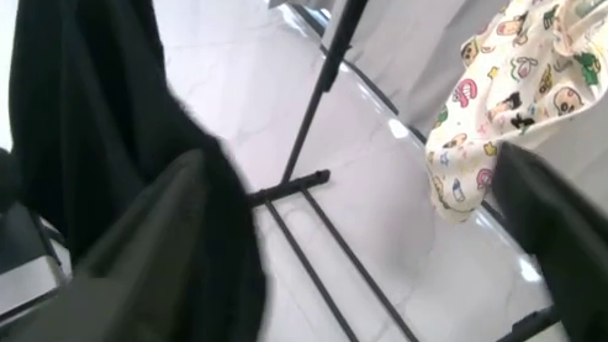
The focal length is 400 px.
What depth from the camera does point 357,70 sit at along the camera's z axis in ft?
6.298

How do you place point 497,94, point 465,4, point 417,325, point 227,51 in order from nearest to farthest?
point 497,94, point 417,325, point 465,4, point 227,51

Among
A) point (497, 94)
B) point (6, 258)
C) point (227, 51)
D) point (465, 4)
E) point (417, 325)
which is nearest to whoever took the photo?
point (6, 258)

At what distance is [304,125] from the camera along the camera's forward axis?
112.8cm

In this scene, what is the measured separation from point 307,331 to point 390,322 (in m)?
0.255

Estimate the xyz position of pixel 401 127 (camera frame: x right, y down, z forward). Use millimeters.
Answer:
(434, -194, 1766)

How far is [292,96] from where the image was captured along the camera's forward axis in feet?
5.558

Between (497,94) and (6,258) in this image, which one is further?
(497,94)

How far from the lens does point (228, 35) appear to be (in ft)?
6.035

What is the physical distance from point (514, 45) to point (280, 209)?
2.846 ft

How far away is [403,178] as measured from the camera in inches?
61.95

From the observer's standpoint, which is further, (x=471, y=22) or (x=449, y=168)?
(x=471, y=22)

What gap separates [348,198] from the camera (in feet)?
4.693

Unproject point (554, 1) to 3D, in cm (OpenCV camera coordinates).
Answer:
(36.9, -24.9, 56.3)

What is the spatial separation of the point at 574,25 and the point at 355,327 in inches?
36.07

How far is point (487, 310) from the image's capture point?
128.6 centimetres

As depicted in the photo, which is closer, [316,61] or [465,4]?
[465,4]

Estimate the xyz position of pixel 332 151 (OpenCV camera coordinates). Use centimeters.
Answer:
(11.1, -7.8, 156.3)

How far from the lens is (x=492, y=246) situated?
1.471 metres

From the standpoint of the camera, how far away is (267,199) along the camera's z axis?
4.279ft

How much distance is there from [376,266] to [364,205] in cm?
23.4

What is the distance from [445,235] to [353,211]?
0.361 m

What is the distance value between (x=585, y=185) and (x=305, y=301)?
0.992 metres
